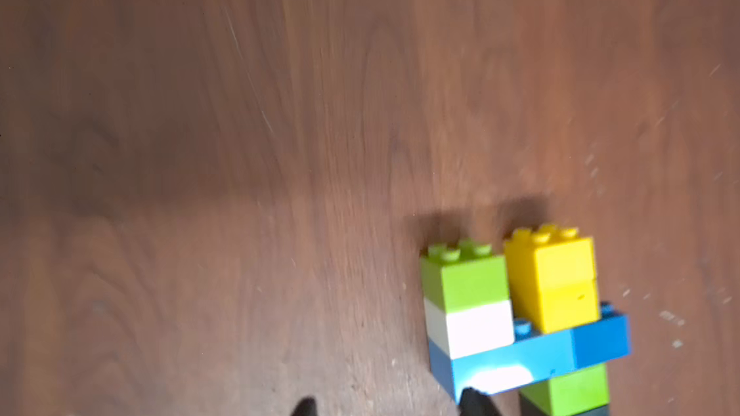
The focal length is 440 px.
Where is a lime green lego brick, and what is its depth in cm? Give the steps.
Location: (567, 395)
Edge pixels: (534, 405), (607, 382)
Apparent size = sqrt((607 - 534)**2 + (405 - 382)**2) = 77 px
True size ~ 3.5 cm
Distance = focal length * true size / apparent size = 440 * 3.5 / 77 = 20.0 cm
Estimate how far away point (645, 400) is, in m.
0.257
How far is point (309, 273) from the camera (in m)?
0.210
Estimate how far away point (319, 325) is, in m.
0.210
